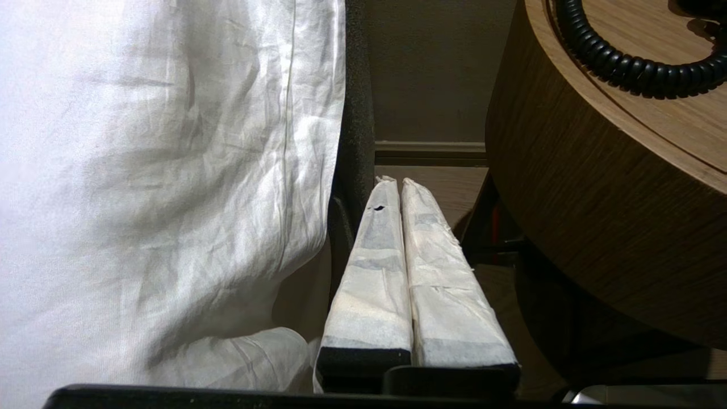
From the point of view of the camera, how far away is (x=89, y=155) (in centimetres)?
15.0

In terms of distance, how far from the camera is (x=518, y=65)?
0.939 feet

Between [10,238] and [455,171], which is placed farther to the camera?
[455,171]

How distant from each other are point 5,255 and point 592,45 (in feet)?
1.032

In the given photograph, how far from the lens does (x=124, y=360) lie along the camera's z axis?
143 mm

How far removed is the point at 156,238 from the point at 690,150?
279 millimetres

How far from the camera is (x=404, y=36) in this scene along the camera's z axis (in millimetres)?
643

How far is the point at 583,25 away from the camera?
241 millimetres

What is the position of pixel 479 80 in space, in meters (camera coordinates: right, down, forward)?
(0.222, -0.255, 0.732)

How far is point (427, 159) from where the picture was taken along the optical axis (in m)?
0.983

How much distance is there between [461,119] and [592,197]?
63.3 centimetres

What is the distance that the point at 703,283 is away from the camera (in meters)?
0.235

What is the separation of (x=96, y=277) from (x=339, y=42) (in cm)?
19.8

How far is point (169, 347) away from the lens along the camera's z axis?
0.517 ft

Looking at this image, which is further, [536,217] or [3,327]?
[536,217]

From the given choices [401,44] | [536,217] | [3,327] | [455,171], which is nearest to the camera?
[3,327]

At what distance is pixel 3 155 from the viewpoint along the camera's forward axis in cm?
14.0

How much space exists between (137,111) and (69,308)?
0.281 ft

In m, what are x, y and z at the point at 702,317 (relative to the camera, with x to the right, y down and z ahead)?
(0.237, 0.076, 0.263)

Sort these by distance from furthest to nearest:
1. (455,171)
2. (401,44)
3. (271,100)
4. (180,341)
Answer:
1. (455,171)
2. (401,44)
3. (271,100)
4. (180,341)

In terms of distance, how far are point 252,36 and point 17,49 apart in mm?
119

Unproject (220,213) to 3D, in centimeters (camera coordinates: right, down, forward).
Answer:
(-7.8, 0.2, 19.7)

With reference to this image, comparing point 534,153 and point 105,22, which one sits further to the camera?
point 534,153
